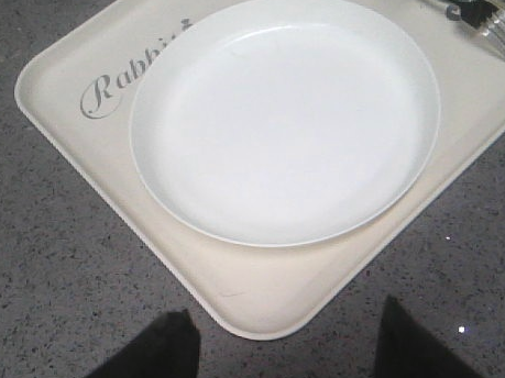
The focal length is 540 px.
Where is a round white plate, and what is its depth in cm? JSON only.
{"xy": [287, 114], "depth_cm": 34.1}
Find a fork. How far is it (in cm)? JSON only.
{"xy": [470, 9], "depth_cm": 35.0}
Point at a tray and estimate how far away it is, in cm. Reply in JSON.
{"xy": [262, 292], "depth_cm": 29.1}
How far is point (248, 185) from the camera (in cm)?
32.0
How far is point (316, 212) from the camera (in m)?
0.307
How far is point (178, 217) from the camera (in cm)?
30.0
